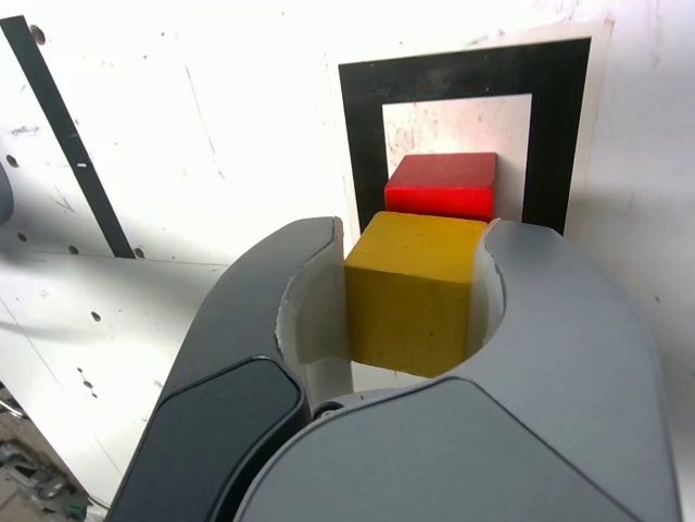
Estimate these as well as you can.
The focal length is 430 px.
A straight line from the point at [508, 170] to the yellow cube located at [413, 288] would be 9.6 centimetres long.
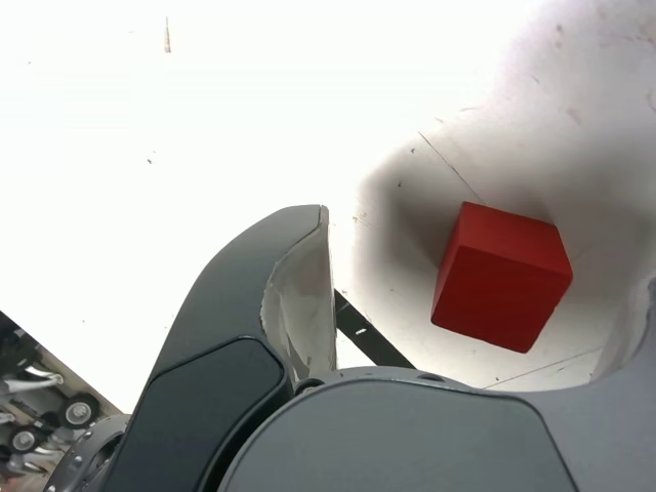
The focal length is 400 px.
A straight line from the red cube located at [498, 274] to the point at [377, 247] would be 6.9 centimetres long.
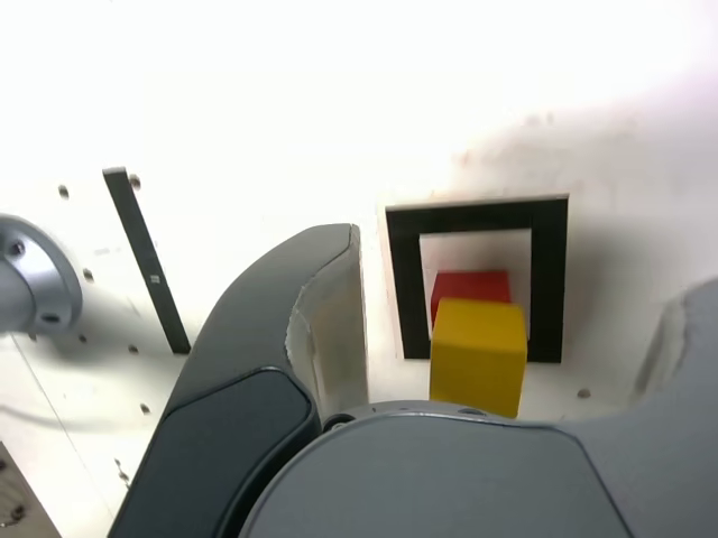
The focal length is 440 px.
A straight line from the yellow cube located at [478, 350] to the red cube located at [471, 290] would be 5.4 centimetres long.
